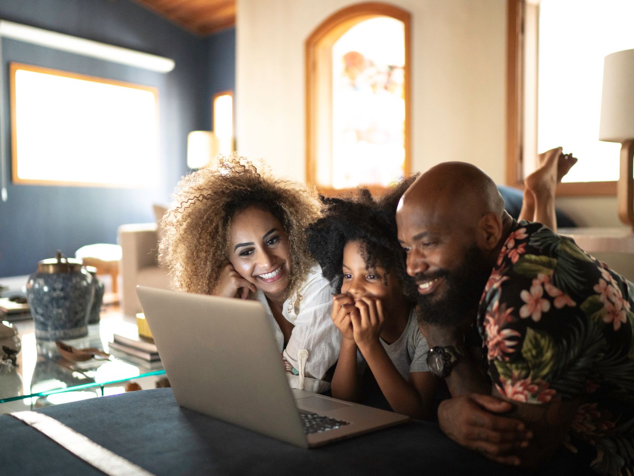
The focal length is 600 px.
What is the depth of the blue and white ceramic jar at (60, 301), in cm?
206.2
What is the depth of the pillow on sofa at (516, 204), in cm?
266.8
